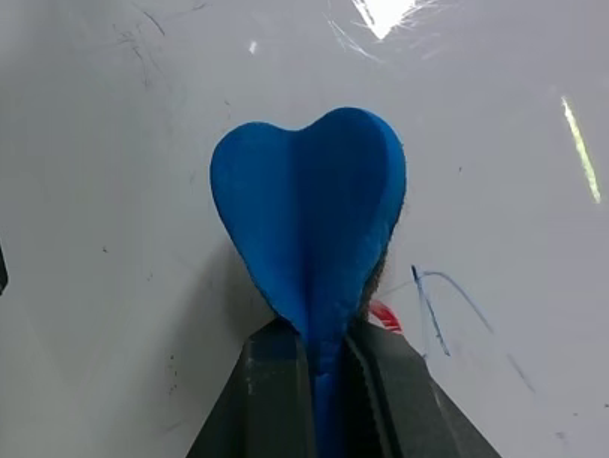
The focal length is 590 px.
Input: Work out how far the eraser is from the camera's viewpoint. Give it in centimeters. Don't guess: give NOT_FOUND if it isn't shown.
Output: 10.4
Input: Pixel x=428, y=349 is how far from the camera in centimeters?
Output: 11.6
